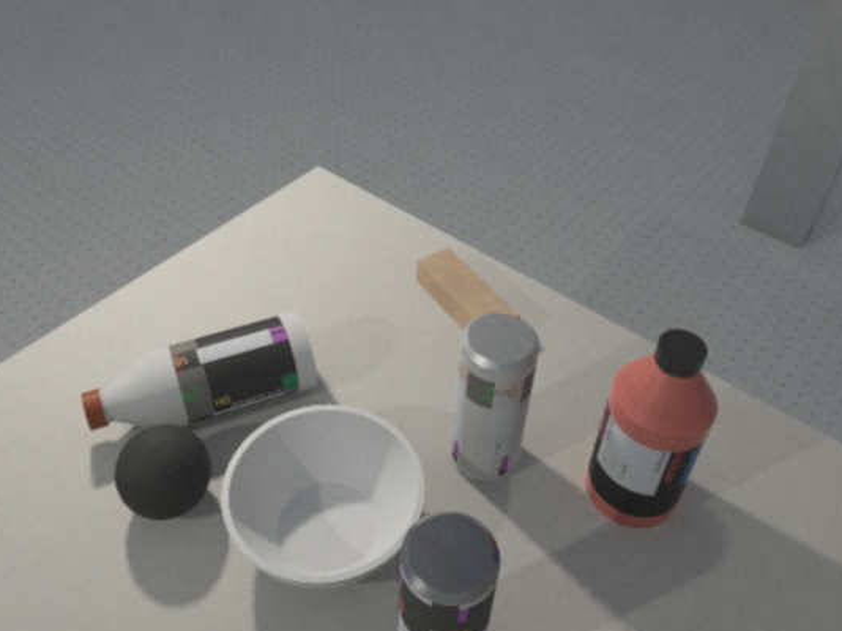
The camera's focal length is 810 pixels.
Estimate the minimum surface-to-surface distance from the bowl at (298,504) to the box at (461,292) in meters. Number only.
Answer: 0.146
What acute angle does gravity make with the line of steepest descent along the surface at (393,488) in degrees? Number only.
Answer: 33
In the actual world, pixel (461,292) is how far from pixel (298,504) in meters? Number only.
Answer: 0.239
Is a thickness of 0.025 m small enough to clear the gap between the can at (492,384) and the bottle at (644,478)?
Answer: yes
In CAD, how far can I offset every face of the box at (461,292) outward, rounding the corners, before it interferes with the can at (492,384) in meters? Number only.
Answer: 0.080
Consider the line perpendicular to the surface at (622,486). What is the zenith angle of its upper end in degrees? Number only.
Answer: 90
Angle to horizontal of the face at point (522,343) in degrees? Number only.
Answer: 0
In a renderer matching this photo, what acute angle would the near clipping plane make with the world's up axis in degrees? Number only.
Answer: 45
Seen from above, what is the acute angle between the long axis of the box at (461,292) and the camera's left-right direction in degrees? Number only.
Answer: 56
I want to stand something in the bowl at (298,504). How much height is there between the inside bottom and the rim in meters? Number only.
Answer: 0.051
